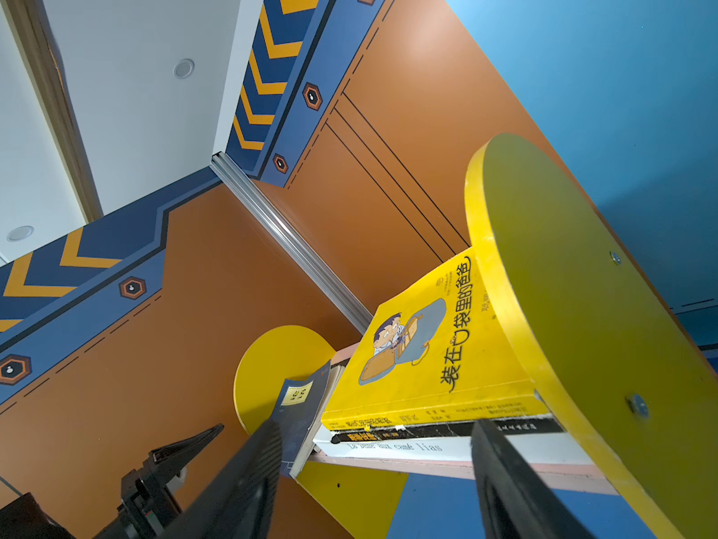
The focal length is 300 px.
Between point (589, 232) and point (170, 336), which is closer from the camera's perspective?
point (589, 232)

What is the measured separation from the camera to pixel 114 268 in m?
0.646

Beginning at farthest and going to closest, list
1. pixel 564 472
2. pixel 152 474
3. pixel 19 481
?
pixel 19 481 → pixel 152 474 → pixel 564 472

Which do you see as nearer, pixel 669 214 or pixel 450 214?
pixel 669 214

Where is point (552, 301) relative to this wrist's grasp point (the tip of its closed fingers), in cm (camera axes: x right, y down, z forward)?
(8.9, -3.4, 4.6)

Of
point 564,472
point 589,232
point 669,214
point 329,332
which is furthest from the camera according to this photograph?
point 329,332

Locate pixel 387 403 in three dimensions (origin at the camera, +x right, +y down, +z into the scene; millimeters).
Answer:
(21, 90, 219)

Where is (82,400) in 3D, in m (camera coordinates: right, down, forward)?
(-0.481, 0.214, 0.561)

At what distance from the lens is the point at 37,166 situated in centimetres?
177.6

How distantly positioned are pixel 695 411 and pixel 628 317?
0.078 meters

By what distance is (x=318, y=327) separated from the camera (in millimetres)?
825

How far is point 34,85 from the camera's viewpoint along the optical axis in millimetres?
1438

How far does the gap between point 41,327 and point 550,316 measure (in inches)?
30.66

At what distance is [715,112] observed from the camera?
0.301 meters

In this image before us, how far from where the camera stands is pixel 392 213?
62.8 cm

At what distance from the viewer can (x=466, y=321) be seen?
0.685ft

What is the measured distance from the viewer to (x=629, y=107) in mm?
337

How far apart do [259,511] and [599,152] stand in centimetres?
49.4

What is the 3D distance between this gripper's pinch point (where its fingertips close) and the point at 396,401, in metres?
0.124

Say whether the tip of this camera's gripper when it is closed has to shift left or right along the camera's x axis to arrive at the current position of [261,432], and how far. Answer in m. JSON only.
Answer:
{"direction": "left", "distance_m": 0.031}

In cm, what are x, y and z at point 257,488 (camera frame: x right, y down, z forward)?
(-2.6, 5.3, 8.1)

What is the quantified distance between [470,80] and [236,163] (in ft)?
2.086

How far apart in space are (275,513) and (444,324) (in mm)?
638

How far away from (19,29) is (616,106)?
6.625ft

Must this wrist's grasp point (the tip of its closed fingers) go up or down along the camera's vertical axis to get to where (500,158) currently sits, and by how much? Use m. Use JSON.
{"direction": "up", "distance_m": 0.110}

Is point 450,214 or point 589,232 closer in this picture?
point 589,232

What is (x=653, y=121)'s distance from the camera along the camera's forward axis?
0.332 meters
